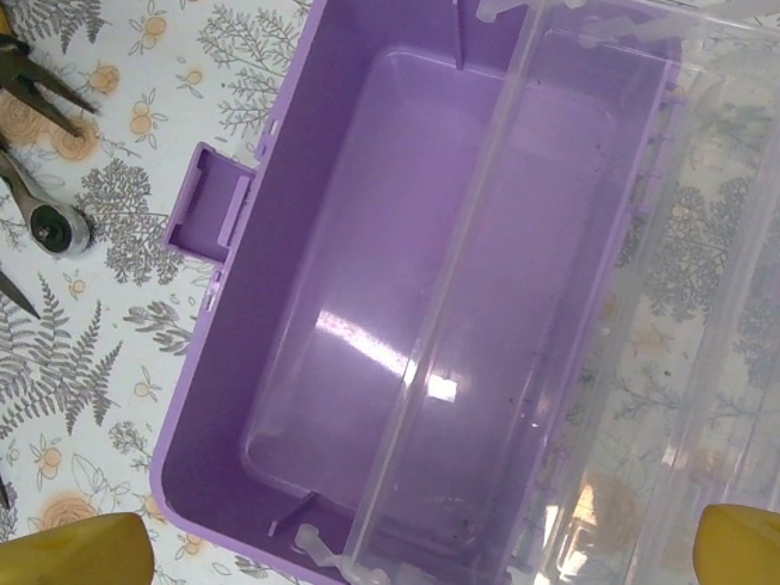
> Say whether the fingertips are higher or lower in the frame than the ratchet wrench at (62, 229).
Lower
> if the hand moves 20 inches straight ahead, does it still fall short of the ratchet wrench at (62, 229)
Nope
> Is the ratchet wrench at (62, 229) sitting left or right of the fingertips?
left
